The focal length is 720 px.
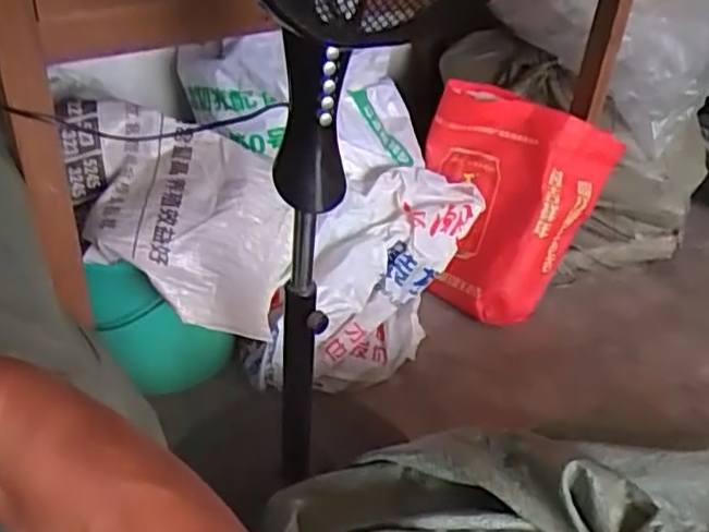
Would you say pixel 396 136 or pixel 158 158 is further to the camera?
pixel 396 136

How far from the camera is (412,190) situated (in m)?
1.19

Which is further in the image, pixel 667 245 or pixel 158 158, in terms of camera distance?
pixel 667 245

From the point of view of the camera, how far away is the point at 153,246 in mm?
921

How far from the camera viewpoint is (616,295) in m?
1.45

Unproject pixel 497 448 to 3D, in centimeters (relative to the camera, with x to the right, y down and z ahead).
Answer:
(16.7, 21.3, 83.9)

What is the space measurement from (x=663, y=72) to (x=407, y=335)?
66.9 centimetres

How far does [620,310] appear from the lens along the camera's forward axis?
141.7 cm

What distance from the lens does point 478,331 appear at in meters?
1.33

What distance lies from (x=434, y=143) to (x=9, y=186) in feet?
2.62

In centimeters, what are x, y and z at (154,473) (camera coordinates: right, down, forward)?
(-9.6, 9.9, 34.3)

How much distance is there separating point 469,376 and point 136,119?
2.237ft

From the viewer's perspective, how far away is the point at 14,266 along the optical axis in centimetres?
60.1

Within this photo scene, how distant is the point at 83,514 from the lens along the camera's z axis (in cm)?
32.8

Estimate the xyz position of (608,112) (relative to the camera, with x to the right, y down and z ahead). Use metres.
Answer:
(0.460, -0.278, 1.302)

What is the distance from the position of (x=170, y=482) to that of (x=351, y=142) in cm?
90.1

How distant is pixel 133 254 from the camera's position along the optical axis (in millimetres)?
904

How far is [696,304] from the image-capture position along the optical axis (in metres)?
1.44

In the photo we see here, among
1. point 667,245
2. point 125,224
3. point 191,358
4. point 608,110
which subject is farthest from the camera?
point 667,245

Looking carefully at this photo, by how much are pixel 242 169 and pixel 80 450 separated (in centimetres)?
71.3

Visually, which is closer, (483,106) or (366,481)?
(366,481)

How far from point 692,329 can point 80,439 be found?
1291mm

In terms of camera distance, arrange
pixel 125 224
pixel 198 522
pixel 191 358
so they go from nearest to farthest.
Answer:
1. pixel 198 522
2. pixel 125 224
3. pixel 191 358
